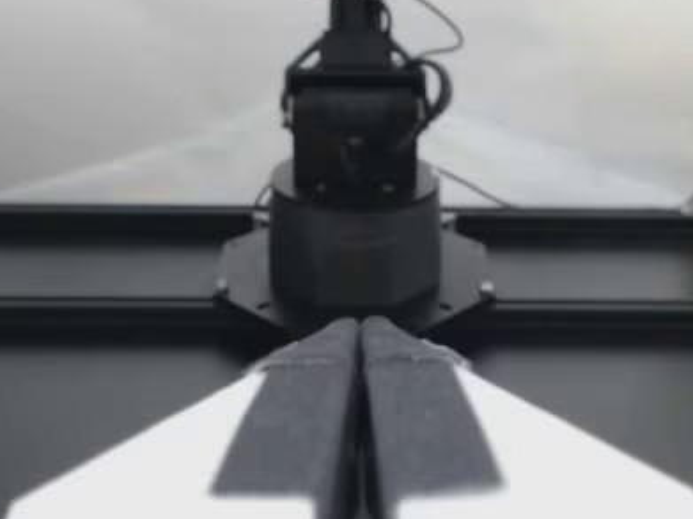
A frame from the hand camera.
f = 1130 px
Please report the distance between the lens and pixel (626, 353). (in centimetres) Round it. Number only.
77
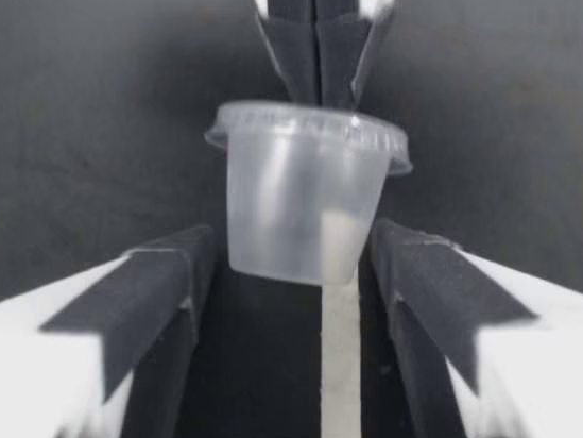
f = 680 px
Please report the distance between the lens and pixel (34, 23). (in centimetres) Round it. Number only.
19
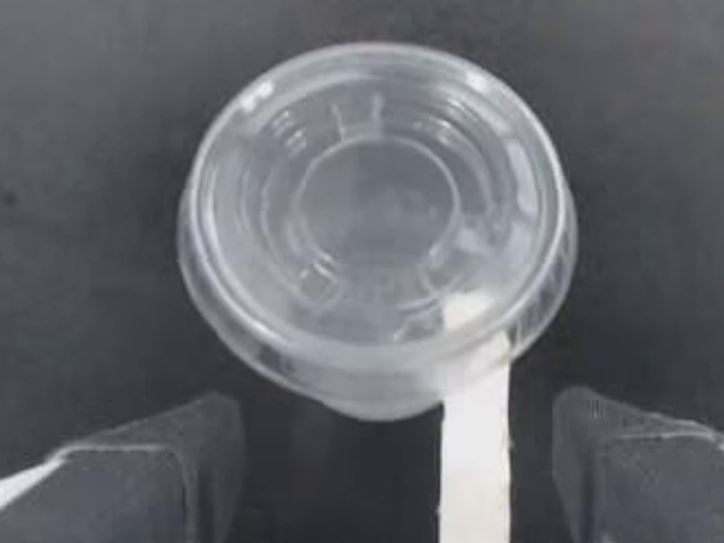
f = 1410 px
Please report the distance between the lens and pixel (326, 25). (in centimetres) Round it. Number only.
21
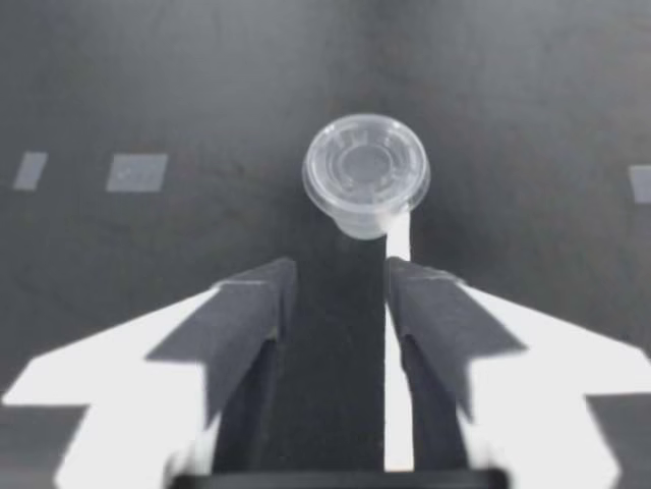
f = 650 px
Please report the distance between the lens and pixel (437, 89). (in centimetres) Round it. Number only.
29
